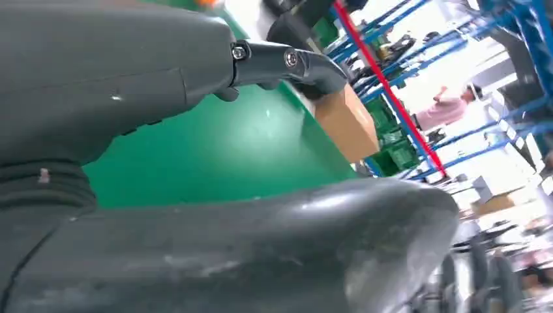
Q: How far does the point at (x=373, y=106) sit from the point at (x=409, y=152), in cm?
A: 58.0 centimeters
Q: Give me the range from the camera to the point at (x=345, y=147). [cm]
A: 93.5 centimeters
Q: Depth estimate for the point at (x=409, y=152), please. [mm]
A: 2750 millimeters
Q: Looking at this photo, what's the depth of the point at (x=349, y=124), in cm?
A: 88.2 centimeters
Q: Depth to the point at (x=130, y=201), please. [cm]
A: 30.9 centimeters
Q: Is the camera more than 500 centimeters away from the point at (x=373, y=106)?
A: no
